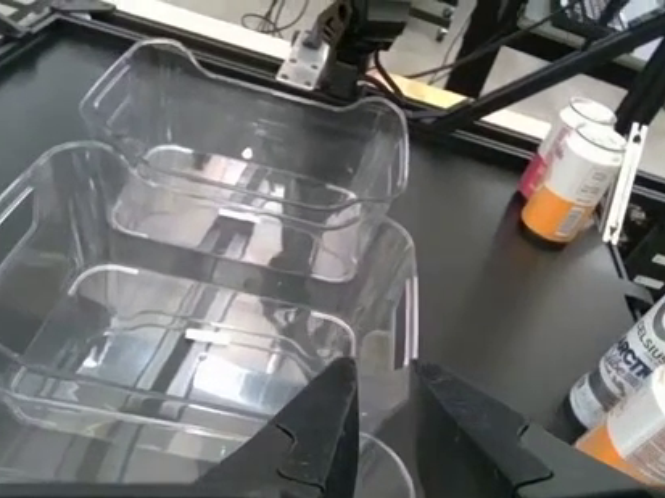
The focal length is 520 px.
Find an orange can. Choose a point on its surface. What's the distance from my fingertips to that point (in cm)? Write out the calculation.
Where the fingertips would meet: at (389, 386), depth ≈ 11.0 cm
Orange can: at (585, 161), depth ≈ 53.0 cm
Ahead = object depth - fingertip depth = 53.0 - 11.0 = 42.0 cm
Right of the fingertips ≈ 24.0 cm
Down from the fingertips ≈ -15.5 cm
Total distance = √(ahead² + right² + down²) = √(42.0² + 24.0² + (-15.5)²) = 50.8 cm
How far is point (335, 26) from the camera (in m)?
0.626
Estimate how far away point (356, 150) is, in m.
0.603
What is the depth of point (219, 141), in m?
0.562
